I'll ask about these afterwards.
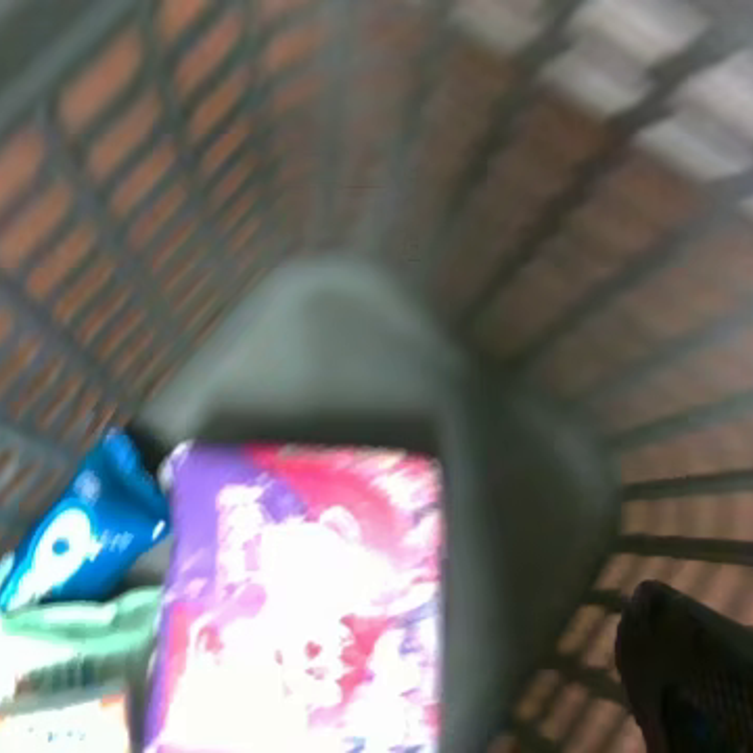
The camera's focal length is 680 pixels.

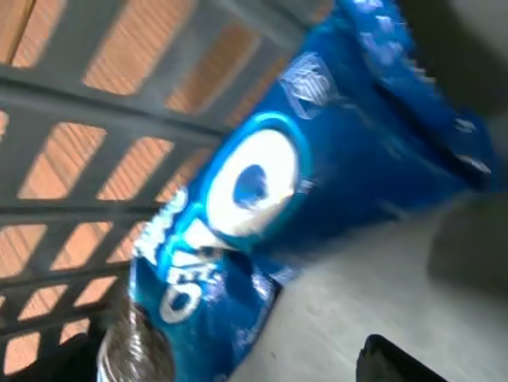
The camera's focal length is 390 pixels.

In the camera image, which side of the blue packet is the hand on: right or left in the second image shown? left
